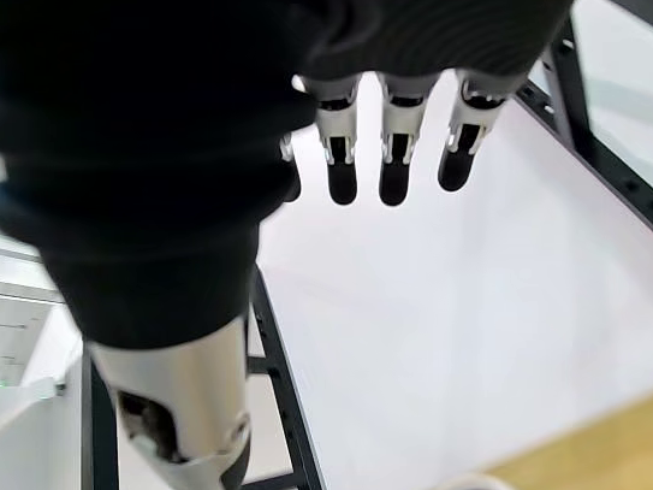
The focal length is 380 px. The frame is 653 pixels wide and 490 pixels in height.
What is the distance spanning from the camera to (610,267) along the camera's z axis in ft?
1.361

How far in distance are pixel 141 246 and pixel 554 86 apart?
530 mm

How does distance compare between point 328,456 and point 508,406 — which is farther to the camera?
point 328,456

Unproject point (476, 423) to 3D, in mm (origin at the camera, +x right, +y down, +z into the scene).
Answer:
(180, 212, 439)

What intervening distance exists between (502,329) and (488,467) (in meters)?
0.158

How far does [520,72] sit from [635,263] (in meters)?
0.437

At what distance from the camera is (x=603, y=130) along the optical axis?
470 mm

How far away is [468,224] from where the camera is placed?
535 millimetres

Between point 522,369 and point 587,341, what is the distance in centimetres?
7.2

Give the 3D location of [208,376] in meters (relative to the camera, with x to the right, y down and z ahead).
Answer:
(-0.020, 0.022, 0.063)

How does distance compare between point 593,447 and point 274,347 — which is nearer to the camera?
point 593,447

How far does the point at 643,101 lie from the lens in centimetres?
45.1

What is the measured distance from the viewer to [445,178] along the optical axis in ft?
0.604

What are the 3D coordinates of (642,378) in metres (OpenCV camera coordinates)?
(0.309, 0.131, 0.362)

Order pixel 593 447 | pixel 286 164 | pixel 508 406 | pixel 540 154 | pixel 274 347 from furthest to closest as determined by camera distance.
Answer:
1. pixel 274 347
2. pixel 540 154
3. pixel 508 406
4. pixel 593 447
5. pixel 286 164

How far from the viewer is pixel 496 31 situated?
6.7 cm

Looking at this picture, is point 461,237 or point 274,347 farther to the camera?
point 274,347

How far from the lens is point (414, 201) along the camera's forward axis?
60.9 centimetres

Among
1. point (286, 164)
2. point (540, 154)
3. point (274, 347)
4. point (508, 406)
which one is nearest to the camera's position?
point (286, 164)

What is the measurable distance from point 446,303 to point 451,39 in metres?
0.488

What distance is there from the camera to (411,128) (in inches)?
5.71

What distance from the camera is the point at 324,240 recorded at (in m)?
0.711

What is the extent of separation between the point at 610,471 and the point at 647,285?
0.189m
